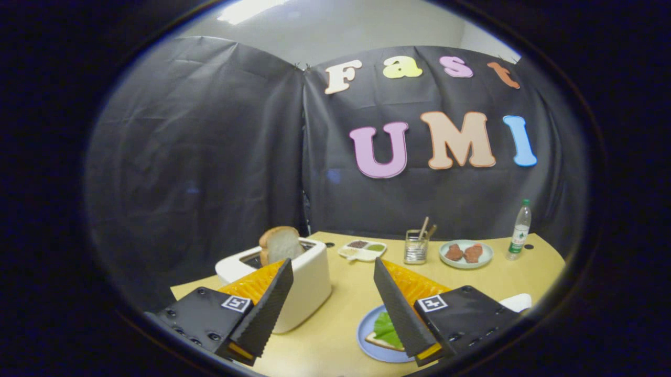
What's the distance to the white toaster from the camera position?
about 24.0 cm
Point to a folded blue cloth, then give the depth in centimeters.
not visible
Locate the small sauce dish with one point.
(363, 250)
